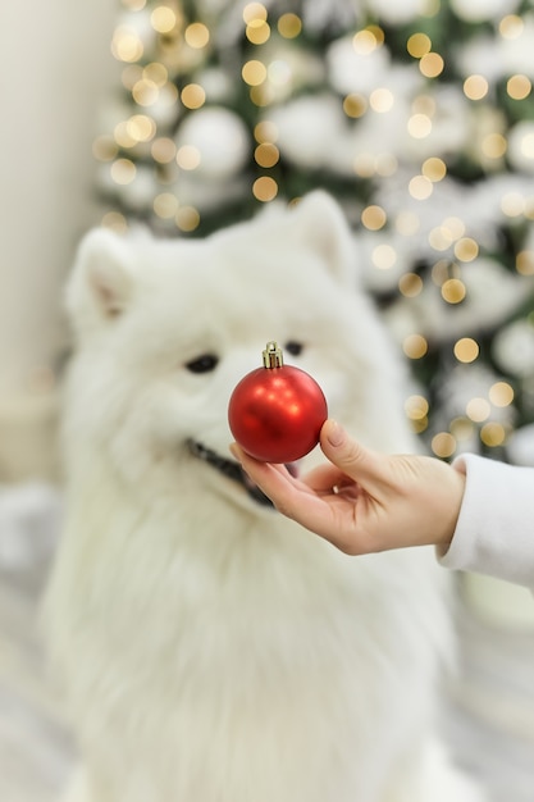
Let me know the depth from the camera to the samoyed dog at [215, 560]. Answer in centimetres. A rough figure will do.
Maybe 100 cm.
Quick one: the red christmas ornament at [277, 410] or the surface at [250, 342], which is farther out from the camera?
Probably the surface at [250, 342].
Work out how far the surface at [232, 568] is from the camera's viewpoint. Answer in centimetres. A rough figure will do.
100 cm from the camera.
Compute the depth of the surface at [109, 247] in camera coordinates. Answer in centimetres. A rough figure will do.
That's 98 cm.
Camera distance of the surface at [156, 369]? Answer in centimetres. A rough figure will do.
About 98 cm.
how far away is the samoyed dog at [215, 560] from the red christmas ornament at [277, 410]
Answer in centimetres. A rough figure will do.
~32 cm
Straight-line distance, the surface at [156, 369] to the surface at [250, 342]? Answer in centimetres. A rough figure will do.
Straight line: 8 cm.
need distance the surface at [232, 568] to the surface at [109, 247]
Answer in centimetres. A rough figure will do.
approx 29 cm
